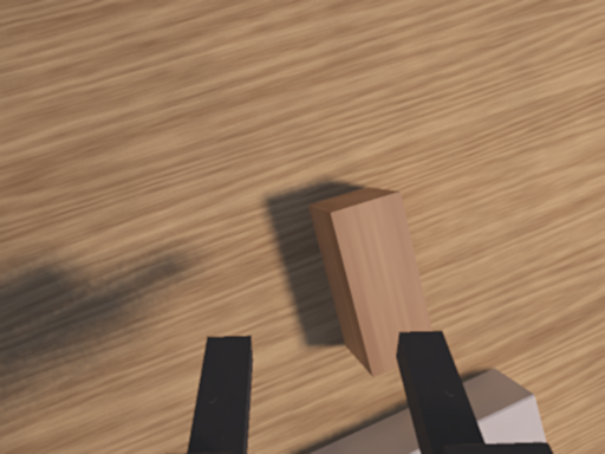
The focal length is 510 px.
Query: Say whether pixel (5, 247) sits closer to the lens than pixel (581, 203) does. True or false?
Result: true
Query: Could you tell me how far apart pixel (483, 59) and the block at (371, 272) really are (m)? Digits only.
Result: 0.123
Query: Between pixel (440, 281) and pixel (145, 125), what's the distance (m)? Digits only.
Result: 0.158
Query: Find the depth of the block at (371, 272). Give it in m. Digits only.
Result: 0.206
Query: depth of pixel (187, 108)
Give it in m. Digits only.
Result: 0.216
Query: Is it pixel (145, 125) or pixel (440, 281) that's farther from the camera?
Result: pixel (440, 281)
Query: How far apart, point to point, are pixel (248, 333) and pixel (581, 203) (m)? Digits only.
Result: 0.187
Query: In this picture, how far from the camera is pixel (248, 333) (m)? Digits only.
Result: 0.235
